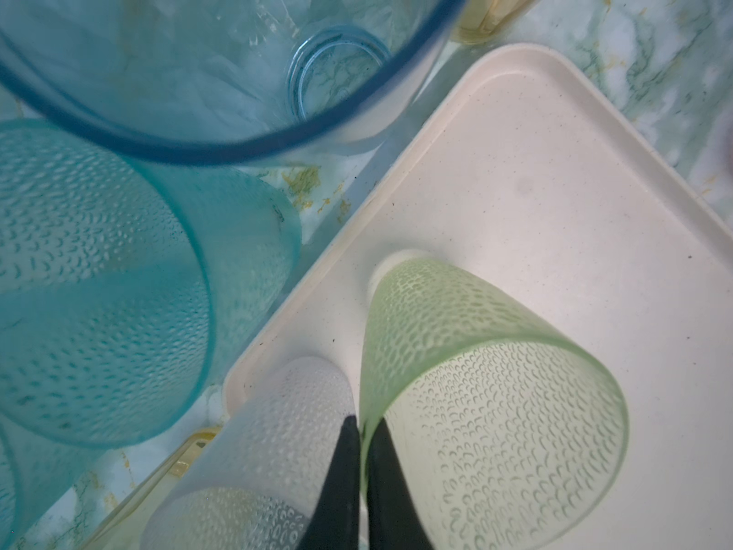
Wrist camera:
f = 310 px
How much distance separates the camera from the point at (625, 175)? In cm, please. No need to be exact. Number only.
16
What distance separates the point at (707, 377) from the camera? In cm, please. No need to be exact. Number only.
18
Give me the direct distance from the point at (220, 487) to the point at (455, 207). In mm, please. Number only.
154
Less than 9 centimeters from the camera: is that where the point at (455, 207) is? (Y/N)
N
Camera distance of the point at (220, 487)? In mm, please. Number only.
102
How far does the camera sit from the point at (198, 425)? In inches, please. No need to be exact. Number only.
9
